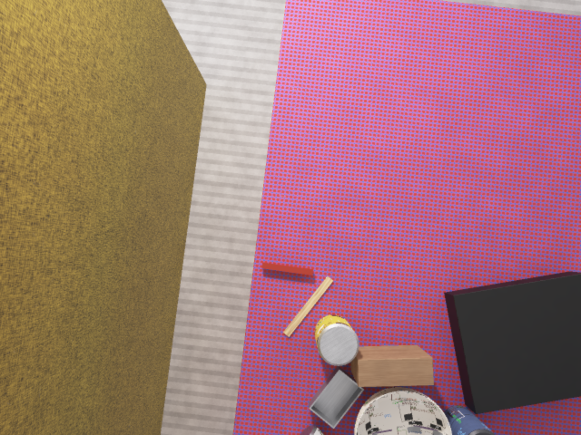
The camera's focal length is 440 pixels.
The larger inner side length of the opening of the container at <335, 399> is 89 millimeters.
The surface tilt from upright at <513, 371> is 90 deg.
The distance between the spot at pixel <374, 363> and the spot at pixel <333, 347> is 80 millimeters.
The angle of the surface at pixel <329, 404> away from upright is 90 deg.
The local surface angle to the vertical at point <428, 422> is 38 deg.
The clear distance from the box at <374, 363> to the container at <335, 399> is 8 millimeters.
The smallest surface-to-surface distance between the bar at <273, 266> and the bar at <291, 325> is 26 millimeters.
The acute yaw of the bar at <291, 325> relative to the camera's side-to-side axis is 51 deg.
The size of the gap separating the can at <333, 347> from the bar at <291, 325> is 28 millimeters.
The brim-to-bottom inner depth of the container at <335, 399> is 27 millimeters.
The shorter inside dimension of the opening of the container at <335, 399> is 55 millimeters.
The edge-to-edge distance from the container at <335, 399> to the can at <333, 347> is 28 millimeters.
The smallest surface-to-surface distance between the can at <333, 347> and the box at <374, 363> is 7 millimeters.
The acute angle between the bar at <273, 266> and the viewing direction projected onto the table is 78 deg.
